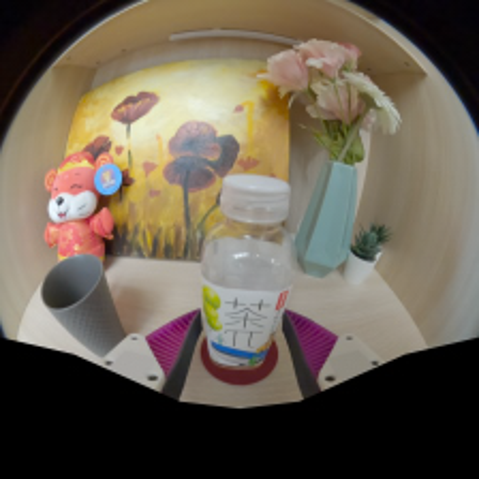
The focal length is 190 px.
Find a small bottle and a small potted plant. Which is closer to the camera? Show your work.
Small bottle: at (249, 259), depth ≈ 10.2 cm
Small potted plant: at (366, 251), depth ≈ 27.6 cm
Depths: 10.2 < 27.6
Closer: small bottle
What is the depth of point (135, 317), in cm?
21.2
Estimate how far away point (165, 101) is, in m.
0.244
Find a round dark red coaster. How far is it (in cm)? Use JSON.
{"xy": [232, 377], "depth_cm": 15.8}
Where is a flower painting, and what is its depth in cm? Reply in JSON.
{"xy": [174, 131], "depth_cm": 26.3}
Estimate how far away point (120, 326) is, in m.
0.164
